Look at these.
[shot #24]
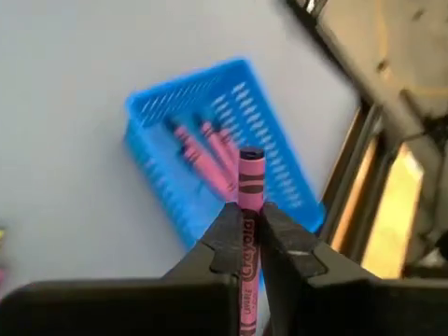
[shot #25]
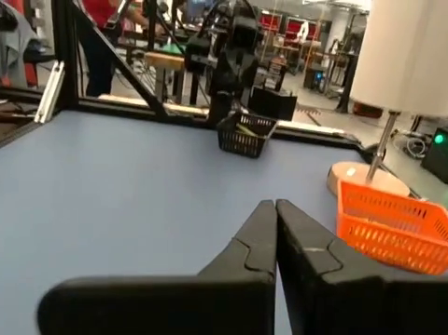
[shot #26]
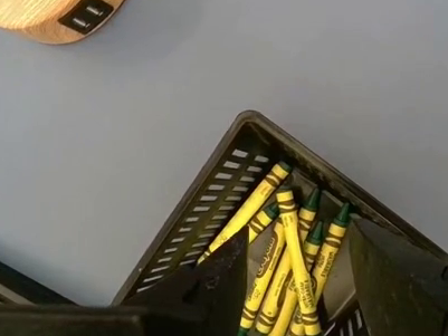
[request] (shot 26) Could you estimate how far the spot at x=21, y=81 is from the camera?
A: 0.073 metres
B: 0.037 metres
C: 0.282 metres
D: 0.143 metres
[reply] C
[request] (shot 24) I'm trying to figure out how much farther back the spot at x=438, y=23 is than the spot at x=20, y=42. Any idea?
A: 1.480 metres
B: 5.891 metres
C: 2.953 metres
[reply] C
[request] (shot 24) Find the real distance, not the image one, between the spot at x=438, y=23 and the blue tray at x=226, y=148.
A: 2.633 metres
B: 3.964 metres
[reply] B
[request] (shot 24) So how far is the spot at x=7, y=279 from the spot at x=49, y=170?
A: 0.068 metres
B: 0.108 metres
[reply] A
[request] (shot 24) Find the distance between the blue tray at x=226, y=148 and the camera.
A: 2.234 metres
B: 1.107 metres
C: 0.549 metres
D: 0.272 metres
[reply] D
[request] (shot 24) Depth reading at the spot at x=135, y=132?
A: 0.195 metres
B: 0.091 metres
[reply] A
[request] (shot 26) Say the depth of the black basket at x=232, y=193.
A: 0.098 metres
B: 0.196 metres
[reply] B
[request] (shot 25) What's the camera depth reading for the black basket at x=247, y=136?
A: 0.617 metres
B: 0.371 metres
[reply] A
